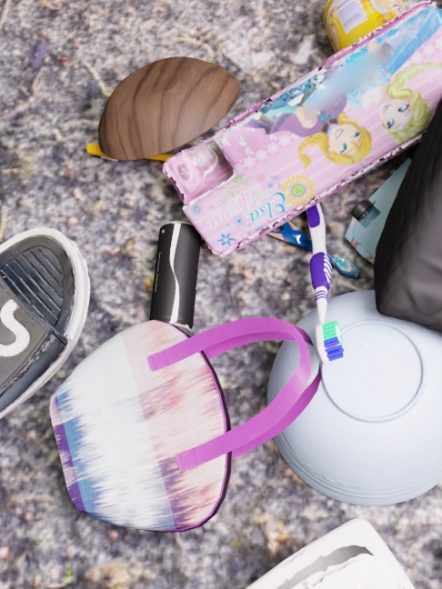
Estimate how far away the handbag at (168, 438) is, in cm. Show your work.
Opposite edges: (50, 399), (312, 399)
True size across the line of sight ≈ 16.7 cm
Apparent size = 312 − 50 = 262 px
Focal length ≈ 830 px
Depth = focal length × true size ÷ apparent size = 830 × 16.7 ÷ 262 = 52.9 cm
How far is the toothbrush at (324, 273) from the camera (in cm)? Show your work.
Opposite edges: (311, 206), (331, 361)
True size across the line of sight ≈ 10.8 cm
Apparent size = √((331 − 311)² + (361 − 206)²) = 156 px
Depth = focal length × true size ÷ apparent size = 830 × 10.8 ÷ 156 = 57.5 cm
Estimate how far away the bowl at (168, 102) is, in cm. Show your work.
Opposite edges: (100, 149), (234, 75)
True size across the line of sight ≈ 11.7 cm
Apparent size = √((234 − 100)² + (149 − 75)²) = 153 px
Depth = focal length × true size ÷ apparent size = 830 × 11.7 ÷ 153 = 63.5 cm
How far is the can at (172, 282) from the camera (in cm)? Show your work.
Opposite edges: (181, 222), (170, 323)
True size across the line of sight ≈ 7.5 cm
Apparent size = √((181 − 170)² + (323 − 222)²) = 102 px
Depth = focal length × true size ÷ apparent size = 830 × 7.5 ÷ 102 = 61.0 cm
